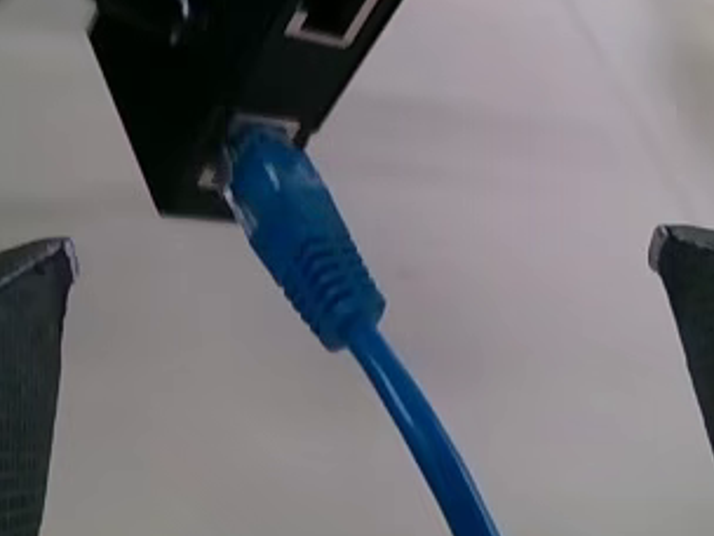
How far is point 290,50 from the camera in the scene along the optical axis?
5.07 inches

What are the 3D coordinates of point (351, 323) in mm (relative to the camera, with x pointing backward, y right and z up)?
(-126, -1, -7)

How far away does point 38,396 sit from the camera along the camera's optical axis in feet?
0.287

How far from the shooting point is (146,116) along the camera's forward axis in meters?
0.142

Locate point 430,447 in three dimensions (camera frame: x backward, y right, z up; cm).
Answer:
(-10.7, 0.8, -2.0)

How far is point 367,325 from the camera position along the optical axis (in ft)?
0.416

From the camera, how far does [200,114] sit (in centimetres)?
13.5

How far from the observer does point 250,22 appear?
12.6 cm

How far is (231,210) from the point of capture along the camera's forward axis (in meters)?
0.148

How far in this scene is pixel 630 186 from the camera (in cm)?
45.5

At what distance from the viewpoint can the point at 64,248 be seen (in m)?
0.098

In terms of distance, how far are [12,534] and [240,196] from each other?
0.216ft

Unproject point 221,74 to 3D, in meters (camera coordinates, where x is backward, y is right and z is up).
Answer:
(-0.131, -0.019, 0.028)
